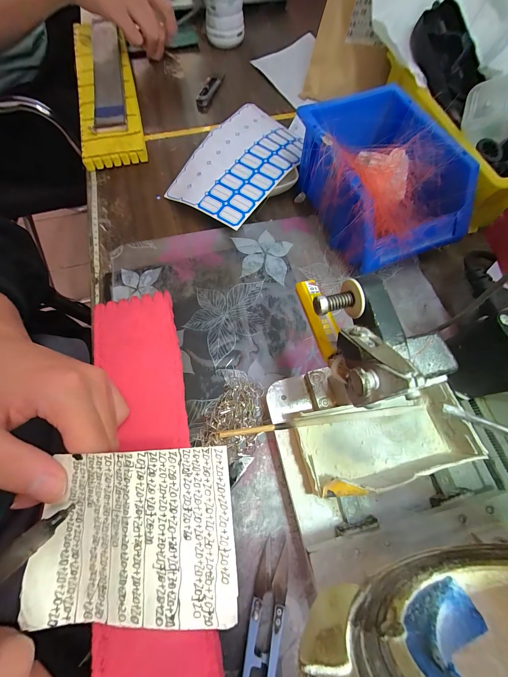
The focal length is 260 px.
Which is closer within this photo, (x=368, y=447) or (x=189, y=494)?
(x=189, y=494)

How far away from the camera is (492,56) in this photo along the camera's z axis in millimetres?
277

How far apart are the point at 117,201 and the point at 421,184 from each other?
34.2 cm

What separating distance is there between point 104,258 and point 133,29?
39.3 cm

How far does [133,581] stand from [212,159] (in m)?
0.384

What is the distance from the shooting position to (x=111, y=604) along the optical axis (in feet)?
0.384

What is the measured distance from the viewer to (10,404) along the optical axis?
13.8 centimetres

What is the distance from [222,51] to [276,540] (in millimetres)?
735

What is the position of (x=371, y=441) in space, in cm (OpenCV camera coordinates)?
(9.0, 7.9, 19.7)

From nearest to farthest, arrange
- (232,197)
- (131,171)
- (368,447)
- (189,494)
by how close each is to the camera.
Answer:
(189,494) < (368,447) < (232,197) < (131,171)

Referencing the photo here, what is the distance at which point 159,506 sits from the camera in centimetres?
12.3

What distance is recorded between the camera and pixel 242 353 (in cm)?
24.8

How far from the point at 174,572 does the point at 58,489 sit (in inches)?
2.86

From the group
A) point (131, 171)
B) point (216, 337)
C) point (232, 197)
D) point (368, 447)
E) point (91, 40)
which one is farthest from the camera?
point (91, 40)

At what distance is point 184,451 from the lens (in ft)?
0.413

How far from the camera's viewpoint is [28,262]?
0.273 meters

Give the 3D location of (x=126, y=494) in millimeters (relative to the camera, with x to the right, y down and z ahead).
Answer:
(-62, 76, 126)

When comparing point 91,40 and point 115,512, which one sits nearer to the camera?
point 115,512

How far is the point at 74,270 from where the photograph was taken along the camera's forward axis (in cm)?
111.6

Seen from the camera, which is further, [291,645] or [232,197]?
[232,197]

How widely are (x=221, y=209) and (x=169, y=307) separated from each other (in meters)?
0.128

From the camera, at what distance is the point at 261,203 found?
0.971 feet

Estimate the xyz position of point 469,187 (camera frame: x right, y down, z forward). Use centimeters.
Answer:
(20.1, -14.1, 24.0)
